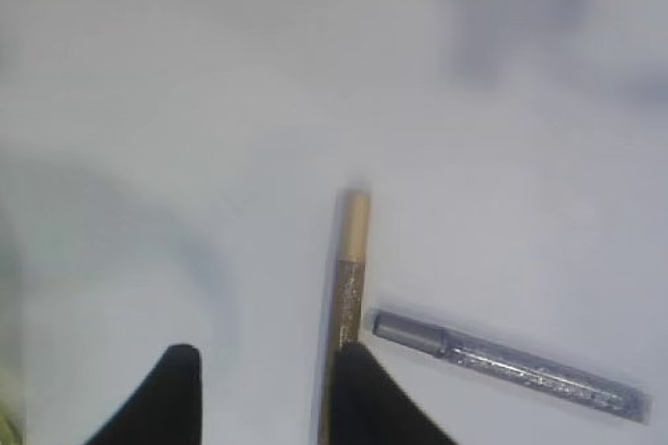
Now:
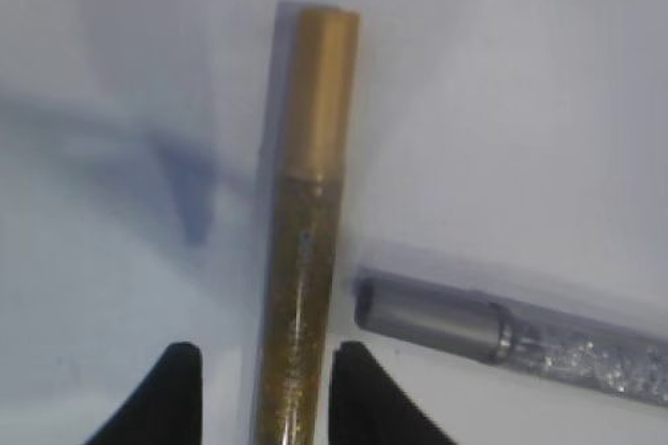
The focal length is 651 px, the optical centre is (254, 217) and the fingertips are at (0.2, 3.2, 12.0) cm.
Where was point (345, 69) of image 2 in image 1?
[365, 215]
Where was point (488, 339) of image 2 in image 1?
[435, 344]
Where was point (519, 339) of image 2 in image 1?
[452, 345]
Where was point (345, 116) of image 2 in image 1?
[365, 234]
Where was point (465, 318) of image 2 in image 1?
[424, 334]
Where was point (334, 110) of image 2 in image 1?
[360, 232]
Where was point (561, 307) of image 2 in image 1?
[478, 335]
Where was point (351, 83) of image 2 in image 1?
[368, 221]
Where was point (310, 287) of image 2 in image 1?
[350, 311]
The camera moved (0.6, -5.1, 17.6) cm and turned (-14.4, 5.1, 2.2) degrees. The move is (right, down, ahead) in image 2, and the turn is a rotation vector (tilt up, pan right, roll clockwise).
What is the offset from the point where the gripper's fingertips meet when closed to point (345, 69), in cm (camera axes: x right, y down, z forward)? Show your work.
Match in image 1: (365, 215)
Lens distortion: small
With the camera's turn undone = (365, 215) rotated by (14.4, -5.1, -2.2) degrees = (305, 45)
Shift in x = 305 - 345 = -40 px
Pixels from centre = 305 - 254 = 51 px
Depth = (focal length · move right - pixels from centre · move ahead) / shift = (651 · 0.6 - 51 · 17.6) / (-40) = (390.6 - 897.6) / (-40) = -507 / (-40) = 12.7 cm
Right of the camera = (x - centre x) · depth / focal length = (345 - 254) · 12.7 / 651 = 1.8 cm
Down from the camera = (y - centre y) · depth / focal length = (69 - 217) · 12.7 / 651 = -2.9 cm
Offset = (right, down, depth) - fingertips = (1.8, -2.9, 12.7) - (0.2, 3.2, 12.0) = (1.6, -6.1, 0.7) cm
Between the fingers? no
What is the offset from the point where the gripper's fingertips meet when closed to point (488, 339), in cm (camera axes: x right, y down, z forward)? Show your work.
Match in image 1: (435, 344)
Lens distortion: small
With the camera's turn undone = (435, 344) rotated by (14.4, -5.1, -2.2) degrees = (373, 172)
Shift in y = 172 - 339 = -167 px
Pixels from centre = 172 - 217 = -45 px
Depth = (focal length · move down - pixels from centre · move ahead) / shift = (651 · (-5.1) - (-45) · 17.6) / (-167) = (-3320.1 - (-792)) / (-167) = -2528.1 / (-167) = 15.1 cm
Right of the camera = (x - centre x) · depth / focal length = (488 - 254) · 15.1 / 651 = 5.4 cm
Down from the camera = (y - centre y) · depth / focal length = (339 - 217) · 15.1 / 651 = 2.8 cm
Offset = (right, down, depth) - fingertips = (5.4, 2.8, 15.1) - (0.2, 3.2, 12.0) = (5.2, -0.4, 3.1) cm
Between the fingers? no
